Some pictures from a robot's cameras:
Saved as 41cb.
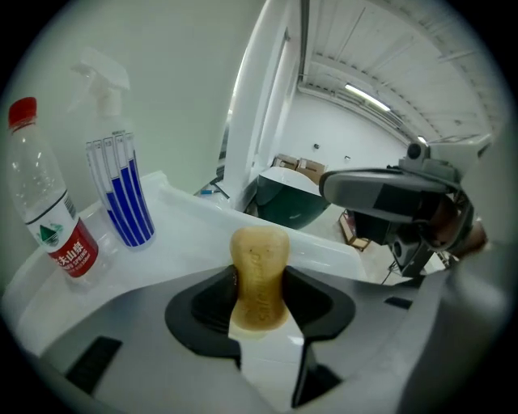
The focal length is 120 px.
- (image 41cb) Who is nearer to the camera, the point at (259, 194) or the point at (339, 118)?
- the point at (259, 194)
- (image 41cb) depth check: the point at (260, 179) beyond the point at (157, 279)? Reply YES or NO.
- YES
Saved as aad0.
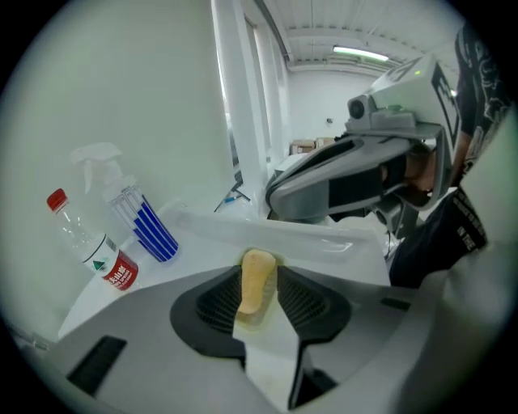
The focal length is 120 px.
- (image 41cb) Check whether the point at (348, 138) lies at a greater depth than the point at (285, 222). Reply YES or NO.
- YES
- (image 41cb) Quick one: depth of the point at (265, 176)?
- roughly 95.5 cm
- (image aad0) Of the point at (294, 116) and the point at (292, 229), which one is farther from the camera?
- the point at (294, 116)
